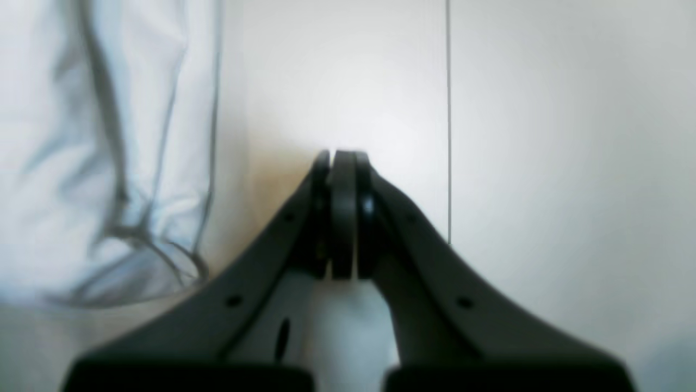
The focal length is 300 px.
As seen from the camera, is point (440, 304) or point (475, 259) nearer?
point (440, 304)

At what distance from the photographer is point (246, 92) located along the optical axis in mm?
166

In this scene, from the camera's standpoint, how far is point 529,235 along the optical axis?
7.29 inches

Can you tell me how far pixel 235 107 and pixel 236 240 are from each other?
0.252 ft

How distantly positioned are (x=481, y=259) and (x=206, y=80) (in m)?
0.191

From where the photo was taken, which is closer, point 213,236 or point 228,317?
point 228,317

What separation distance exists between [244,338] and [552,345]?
5.2cm

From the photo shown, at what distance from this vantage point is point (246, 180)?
173mm

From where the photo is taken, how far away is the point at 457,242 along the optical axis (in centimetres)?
18.4

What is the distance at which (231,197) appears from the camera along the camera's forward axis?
6.87 inches

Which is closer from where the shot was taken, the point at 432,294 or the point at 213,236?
the point at 432,294

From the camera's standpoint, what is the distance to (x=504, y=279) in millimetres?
189

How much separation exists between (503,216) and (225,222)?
168 millimetres

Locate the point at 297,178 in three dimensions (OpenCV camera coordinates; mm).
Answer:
(-30, -11, 173)

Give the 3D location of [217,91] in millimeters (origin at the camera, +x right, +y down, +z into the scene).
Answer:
(-73, -58, 165)

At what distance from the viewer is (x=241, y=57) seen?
6.45 inches

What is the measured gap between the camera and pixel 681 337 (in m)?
0.201
